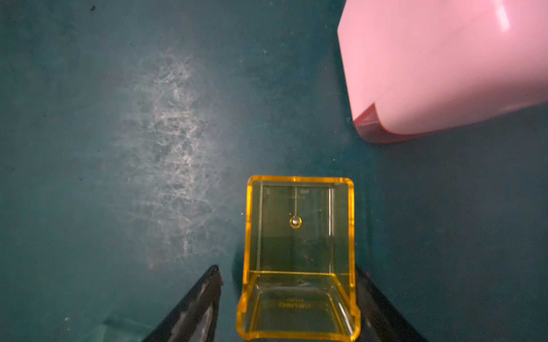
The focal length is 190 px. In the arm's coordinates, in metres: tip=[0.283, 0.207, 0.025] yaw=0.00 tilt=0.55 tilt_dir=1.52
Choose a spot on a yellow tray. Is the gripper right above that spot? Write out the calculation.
Yellow tray: pixel (299, 230)
Spot straight below the gripper: (279, 267)
Error right in the picture: about 0.011 m
Error up in the picture: about 0.018 m
Picture right, in the arm's axes = (cos(yaw), sin(yaw)) = (cos(0.00), sin(0.00)) = (1.000, 0.000)
Picture up, in the arm's axes = (-sin(yaw), cos(yaw)) = (0.000, 1.000)
Move = error right * picture right + error up * picture up = 0.011 * (1.000, 0.000) + 0.018 * (0.000, 1.000) = (0.011, 0.018) m
New position = tip + move = (0.283, 0.207) + (0.011, 0.018) = (0.294, 0.225) m
Distance to move = sqrt(0.011^2 + 0.018^2) = 0.021 m
Lined up (within 0.02 m)? 0.021 >= 0.02, so no
